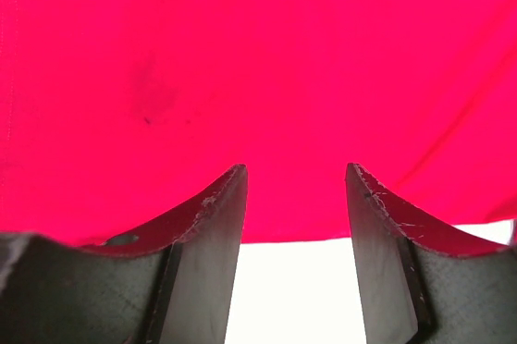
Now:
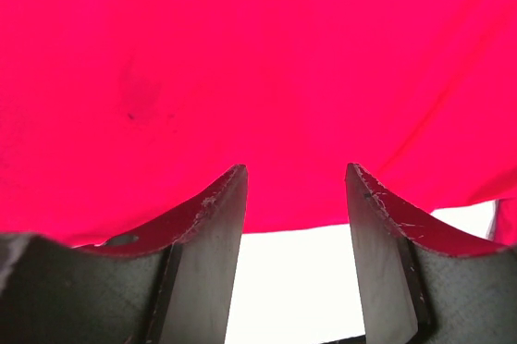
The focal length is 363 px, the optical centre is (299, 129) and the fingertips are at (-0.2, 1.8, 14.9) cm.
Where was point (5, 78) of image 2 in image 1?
[20, 77]
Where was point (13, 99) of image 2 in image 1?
[28, 99]
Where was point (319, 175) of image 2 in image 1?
[326, 186]
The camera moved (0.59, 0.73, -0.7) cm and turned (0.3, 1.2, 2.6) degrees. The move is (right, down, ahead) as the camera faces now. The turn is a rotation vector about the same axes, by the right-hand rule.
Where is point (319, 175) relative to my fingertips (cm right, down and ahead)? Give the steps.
In image 1: (326, 186)
Lens distortion: small
With the camera's turn undone = (326, 186) rotated by (-0.3, -1.2, -2.6) degrees = (321, 187)
Parallax in y = 187 − 175 = 12 px
Pixels from centre = 187 − 129 = 58 px
Depth = (focal length × move down − pixels from centre × move ahead) / parallax = (363 × 0.73 − 58 × (-0.7)) / 12 = (264.99 − (-40.6)) / 12 = 305.59 / 12 = 25.5 cm
Right of the camera = (x − centre x) × depth / focal length = (319 − 299) × 25.5 / 363 = 1.4 cm
Down from the camera = (y − centre y) × depth / focal length = (175 − 129) × 25.5 / 363 = 3.2 cm
From the fingertips = (right, down, depth) − fingertips = (1.4, 3.2, 25.5) − (-0.2, 1.8, 14.9) = (1.6, 1.4, 10.6) cm
If I closed now, would that point be between the fingertips? no
